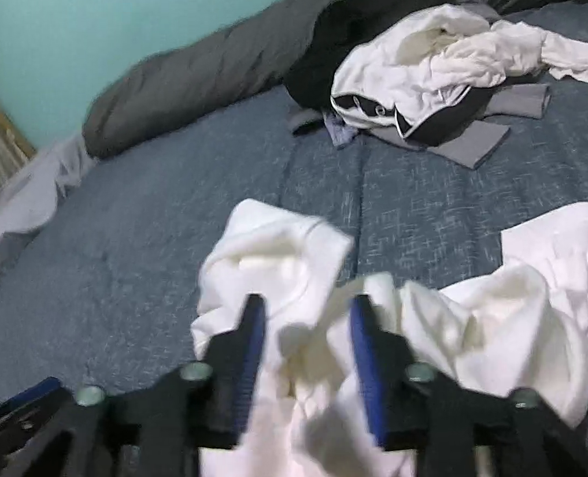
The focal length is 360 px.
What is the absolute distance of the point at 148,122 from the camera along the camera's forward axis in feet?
3.093

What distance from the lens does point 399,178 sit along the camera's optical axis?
35.9cm

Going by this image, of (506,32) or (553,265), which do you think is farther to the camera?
(506,32)

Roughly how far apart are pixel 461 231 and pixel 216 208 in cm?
33.8

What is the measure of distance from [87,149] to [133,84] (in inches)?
12.76

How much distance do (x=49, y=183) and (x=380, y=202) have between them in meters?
1.311

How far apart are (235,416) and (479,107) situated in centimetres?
41.6

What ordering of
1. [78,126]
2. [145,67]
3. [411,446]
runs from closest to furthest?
1. [411,446]
2. [145,67]
3. [78,126]

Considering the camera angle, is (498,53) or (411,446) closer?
(411,446)

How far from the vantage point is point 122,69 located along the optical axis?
46.79 inches

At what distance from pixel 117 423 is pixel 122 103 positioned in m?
1.153

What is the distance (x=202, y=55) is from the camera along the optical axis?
847 millimetres

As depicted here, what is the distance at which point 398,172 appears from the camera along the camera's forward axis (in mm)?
366

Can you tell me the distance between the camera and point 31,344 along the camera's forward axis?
487mm

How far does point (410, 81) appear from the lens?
0.395 m

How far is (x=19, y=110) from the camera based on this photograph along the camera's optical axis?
1.455 meters

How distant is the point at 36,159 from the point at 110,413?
6.025 feet

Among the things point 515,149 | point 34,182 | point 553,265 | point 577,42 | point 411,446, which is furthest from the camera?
point 34,182

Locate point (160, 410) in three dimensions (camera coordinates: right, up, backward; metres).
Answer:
(-0.028, -0.037, -0.065)

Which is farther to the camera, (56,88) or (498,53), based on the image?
(56,88)

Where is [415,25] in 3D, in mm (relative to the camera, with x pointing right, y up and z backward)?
(168, 294, -407)

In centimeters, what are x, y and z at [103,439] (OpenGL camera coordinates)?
(-4.0, -4.2, -5.7)

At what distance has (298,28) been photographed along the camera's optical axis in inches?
27.61
